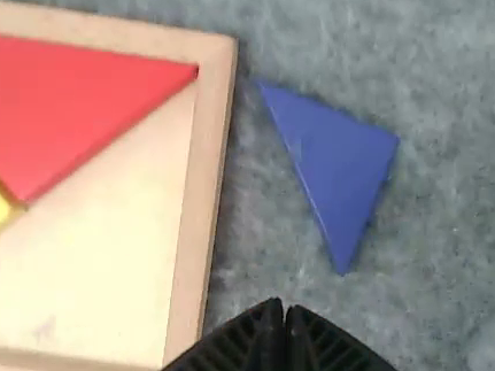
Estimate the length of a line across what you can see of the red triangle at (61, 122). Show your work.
True span ≈ 4.3 cm
Opposite edges: (52, 185), (73, 45)
Span in pixels = √((73 - 52)² + (185 - 45)²) = 142 px
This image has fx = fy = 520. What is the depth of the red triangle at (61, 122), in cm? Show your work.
Distance = focal length × true span / span in pixels = 520 × 4.3 / 142 = 15.7 cm
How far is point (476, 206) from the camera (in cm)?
17.3
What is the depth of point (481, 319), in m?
0.177
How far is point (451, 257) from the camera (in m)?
0.175
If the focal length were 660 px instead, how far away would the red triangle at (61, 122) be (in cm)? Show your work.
Distance = focal length × true span / span in pixels = 660 × 4.3 / 142 = 20.0 cm
